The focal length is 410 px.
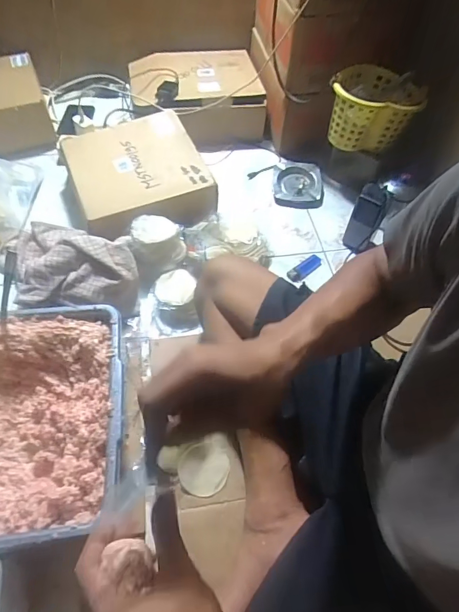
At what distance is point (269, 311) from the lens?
593mm

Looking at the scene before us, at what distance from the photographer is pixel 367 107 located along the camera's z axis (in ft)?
2.60

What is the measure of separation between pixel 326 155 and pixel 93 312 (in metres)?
0.69

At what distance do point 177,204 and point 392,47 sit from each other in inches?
22.42

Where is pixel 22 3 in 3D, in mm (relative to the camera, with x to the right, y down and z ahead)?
(-522, -764, 1037)

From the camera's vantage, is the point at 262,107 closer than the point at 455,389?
No

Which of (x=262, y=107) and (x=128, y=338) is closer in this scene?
(x=128, y=338)

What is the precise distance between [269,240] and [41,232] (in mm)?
454

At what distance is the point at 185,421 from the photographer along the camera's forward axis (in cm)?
32.8

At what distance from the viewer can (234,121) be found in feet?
3.29

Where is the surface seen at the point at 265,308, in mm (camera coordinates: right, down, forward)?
(51, 3, 593)

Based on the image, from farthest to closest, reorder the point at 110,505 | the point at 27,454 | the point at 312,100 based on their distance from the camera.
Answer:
the point at 312,100 > the point at 27,454 > the point at 110,505

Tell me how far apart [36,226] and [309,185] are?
597 millimetres

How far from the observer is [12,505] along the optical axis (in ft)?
1.65

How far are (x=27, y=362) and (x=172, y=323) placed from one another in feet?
0.79

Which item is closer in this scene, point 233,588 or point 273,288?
point 233,588

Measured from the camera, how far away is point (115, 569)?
0.31m

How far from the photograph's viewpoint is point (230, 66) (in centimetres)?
108.2

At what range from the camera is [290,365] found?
13.73 inches

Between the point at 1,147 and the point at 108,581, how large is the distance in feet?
3.33

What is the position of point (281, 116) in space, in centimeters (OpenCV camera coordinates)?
(12.4, -45.1, 97.9)

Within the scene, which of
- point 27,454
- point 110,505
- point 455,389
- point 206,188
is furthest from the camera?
point 206,188

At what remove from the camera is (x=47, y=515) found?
0.48 metres
